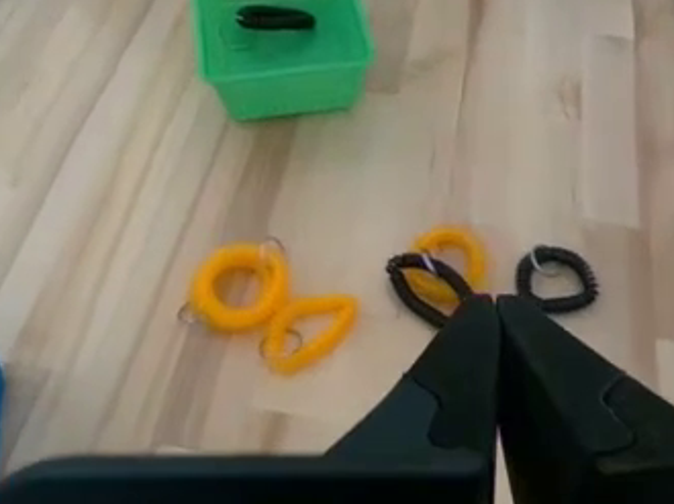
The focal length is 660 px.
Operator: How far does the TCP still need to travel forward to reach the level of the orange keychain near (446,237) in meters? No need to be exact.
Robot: 0.30
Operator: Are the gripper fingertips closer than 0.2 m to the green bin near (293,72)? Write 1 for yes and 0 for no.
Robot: 0
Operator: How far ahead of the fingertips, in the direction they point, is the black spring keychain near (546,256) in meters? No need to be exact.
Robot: 0.30
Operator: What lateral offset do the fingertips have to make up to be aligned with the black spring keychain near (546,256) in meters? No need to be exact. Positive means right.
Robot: 0.06
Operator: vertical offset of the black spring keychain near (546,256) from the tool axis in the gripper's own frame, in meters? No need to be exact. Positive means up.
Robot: -0.12
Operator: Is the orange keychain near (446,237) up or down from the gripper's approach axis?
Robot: down
